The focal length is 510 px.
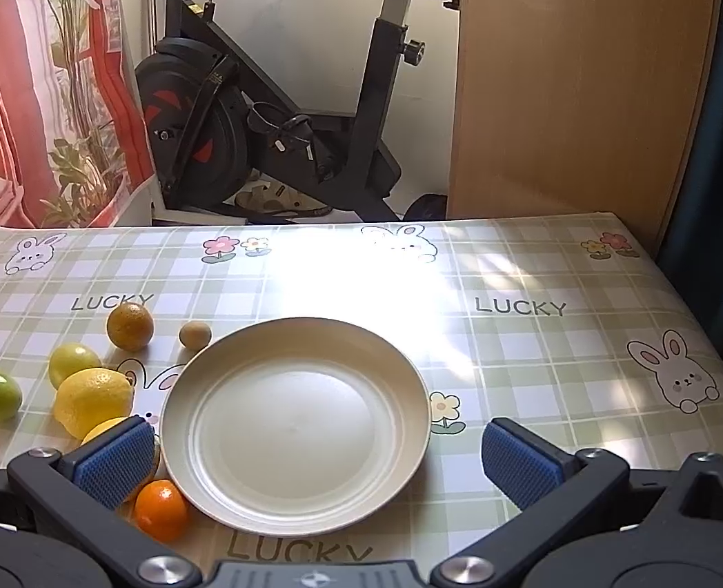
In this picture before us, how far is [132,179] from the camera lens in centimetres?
122.9

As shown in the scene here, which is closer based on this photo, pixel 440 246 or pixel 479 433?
pixel 479 433

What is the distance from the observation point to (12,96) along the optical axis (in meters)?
0.711

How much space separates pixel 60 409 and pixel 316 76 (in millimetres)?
1290

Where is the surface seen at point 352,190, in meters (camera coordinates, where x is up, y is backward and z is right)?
(0.244, -1.206, -0.019)

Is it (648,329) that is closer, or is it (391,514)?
(391,514)

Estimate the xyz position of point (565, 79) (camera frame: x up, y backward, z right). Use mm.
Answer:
(256, -551, 251)

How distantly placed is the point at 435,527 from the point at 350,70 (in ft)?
4.266

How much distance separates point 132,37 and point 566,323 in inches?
55.45

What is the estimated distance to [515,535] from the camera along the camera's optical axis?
65 millimetres

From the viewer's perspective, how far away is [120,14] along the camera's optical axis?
1039 millimetres

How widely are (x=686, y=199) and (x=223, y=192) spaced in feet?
3.824

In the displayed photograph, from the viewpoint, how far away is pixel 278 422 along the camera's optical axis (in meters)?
0.376

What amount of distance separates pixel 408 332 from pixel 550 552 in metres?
0.397

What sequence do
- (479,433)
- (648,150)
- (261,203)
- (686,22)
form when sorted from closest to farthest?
(479,433) → (686,22) → (648,150) → (261,203)

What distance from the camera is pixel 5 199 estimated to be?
73.5 centimetres

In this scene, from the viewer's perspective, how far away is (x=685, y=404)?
14.83 inches

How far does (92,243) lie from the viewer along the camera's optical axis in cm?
57.3

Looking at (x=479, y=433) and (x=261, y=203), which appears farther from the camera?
(x=261, y=203)

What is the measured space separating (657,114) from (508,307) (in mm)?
315

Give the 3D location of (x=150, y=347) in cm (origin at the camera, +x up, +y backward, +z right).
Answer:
(-4.9, -44.1, -19.2)

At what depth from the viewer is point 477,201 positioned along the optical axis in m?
0.718

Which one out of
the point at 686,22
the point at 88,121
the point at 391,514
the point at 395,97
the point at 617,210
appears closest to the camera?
the point at 391,514
